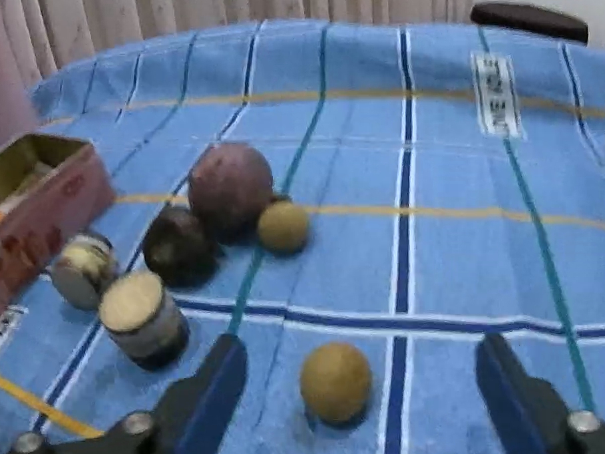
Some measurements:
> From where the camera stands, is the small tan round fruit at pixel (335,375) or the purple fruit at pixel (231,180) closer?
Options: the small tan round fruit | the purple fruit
the small tan round fruit
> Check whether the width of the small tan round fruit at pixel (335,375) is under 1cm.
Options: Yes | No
No
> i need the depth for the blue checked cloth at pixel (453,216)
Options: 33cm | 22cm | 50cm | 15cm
22cm
